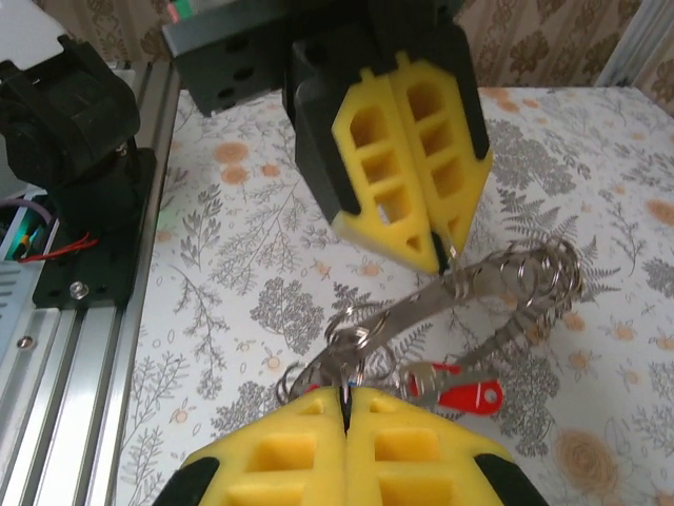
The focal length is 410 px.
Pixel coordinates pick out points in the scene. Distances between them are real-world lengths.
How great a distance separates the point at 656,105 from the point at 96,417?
2.658 ft

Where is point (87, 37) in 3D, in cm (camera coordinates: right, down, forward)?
(-34.2, -29.1, 55.1)

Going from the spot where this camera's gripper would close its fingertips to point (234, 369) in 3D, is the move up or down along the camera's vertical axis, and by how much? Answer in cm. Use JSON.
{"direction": "down", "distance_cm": 5.1}

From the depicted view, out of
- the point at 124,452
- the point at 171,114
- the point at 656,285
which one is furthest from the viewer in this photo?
the point at 171,114

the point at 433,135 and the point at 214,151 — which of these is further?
the point at 214,151

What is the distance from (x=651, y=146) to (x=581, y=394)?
0.417 m

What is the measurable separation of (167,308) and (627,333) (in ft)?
1.275

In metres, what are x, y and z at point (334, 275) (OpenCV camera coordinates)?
(-0.005, 0.020, 0.367)

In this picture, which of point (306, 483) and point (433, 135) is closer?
point (306, 483)

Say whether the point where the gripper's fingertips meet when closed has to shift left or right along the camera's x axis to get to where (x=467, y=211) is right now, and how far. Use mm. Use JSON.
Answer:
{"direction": "right", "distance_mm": 38}

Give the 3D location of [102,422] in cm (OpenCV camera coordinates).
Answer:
(-16.0, 11.4, 27.4)

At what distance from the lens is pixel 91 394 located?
285mm

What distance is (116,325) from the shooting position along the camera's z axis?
32.2 cm

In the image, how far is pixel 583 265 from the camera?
1.308 feet

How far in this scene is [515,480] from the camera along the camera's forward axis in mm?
57

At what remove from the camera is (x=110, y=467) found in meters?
0.257

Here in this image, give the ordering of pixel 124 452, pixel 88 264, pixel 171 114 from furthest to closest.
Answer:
pixel 171 114 → pixel 88 264 → pixel 124 452

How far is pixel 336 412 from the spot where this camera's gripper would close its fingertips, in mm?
17

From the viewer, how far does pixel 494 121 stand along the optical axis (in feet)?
1.826

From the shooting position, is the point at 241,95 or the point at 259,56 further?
the point at 241,95

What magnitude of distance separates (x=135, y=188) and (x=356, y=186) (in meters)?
0.343

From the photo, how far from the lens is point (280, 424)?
2.90 inches

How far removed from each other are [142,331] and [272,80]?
25.4 cm

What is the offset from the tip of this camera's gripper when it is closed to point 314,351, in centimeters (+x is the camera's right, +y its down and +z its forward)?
(-2.1, 4.1, 22.7)

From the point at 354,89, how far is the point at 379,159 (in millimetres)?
21

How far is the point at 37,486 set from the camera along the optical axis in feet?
0.814

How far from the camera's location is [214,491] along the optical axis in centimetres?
5.6
